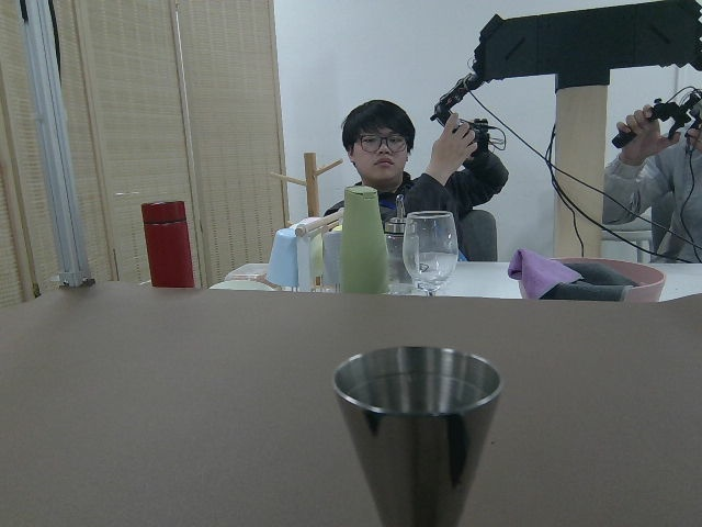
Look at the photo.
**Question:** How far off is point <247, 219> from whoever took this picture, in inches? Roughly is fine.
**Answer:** 81 inches

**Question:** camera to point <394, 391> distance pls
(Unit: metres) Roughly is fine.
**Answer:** 0.16 metres

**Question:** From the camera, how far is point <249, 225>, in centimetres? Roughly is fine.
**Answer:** 207 centimetres

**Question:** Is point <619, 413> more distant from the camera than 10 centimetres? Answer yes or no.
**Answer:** Yes

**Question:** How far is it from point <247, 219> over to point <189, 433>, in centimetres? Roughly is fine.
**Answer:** 177 centimetres

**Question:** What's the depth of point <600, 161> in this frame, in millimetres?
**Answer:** 1080 millimetres

